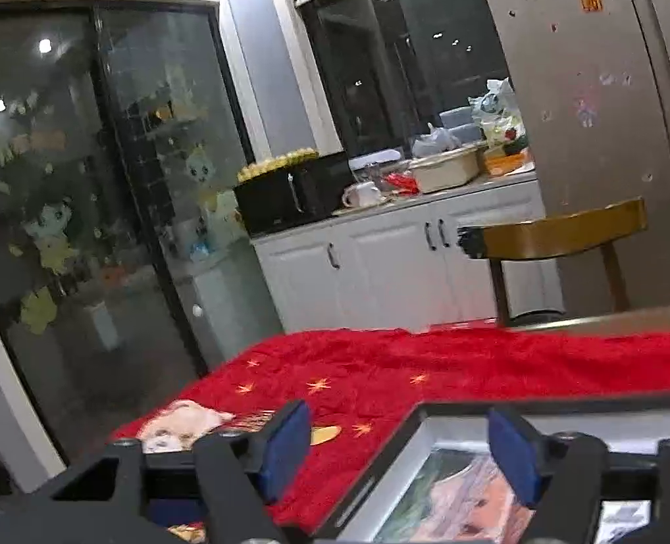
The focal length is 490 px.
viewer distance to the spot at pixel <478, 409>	14 in
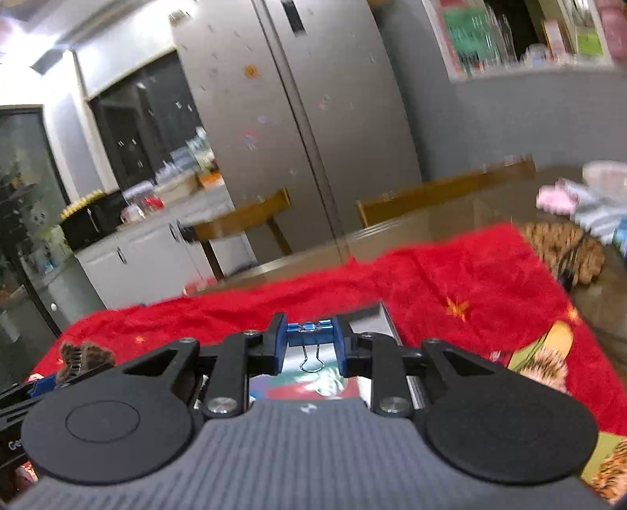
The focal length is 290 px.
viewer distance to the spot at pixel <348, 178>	52 in
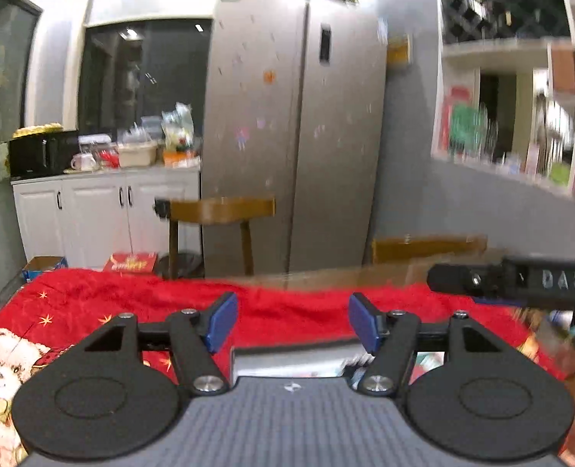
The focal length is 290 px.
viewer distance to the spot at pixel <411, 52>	47 in
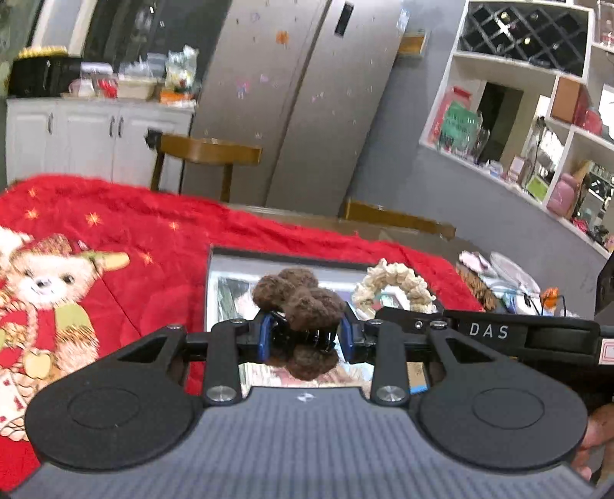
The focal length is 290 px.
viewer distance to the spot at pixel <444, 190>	45 in
